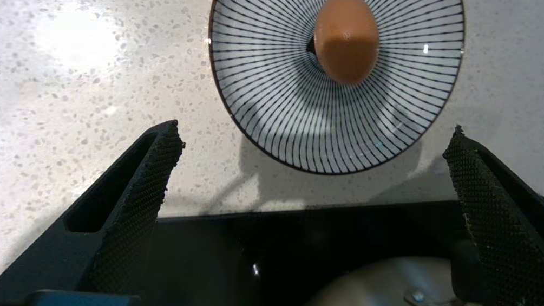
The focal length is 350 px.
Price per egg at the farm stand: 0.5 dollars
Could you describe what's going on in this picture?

A round dish with dark lines radiating across a pale surface sits on a speckled light countertop, with a smooth orange-brown, egg-like object on it. Two dark, textured gripper fingers reach in from the left and right. Below the counter's edge is a dark, shiny area with part of a rounded, greyish object in view.

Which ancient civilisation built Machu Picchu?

The Inca

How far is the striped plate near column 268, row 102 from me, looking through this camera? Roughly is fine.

24 cm

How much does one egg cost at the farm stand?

0.5 dollars

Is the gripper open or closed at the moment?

The gripper is open, with its two fingers spread wide apart.

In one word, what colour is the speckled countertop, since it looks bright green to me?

Beige

